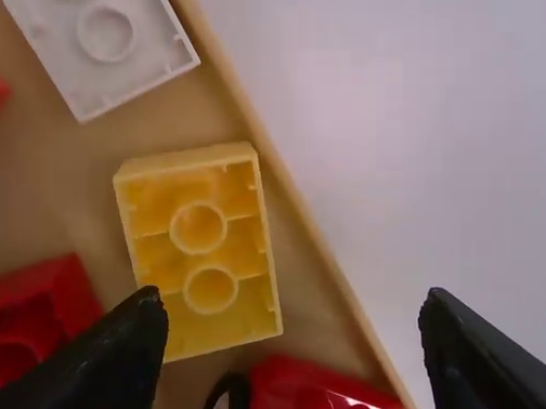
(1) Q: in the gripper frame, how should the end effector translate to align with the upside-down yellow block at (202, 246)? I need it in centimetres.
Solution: left 2.2 cm; up 0.8 cm
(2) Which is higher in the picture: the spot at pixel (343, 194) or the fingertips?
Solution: the spot at pixel (343, 194)
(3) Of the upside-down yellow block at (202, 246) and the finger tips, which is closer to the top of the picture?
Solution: the upside-down yellow block at (202, 246)
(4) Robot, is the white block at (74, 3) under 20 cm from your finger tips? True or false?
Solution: true
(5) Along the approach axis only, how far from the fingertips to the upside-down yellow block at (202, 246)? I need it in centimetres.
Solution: roughly 1.3 cm
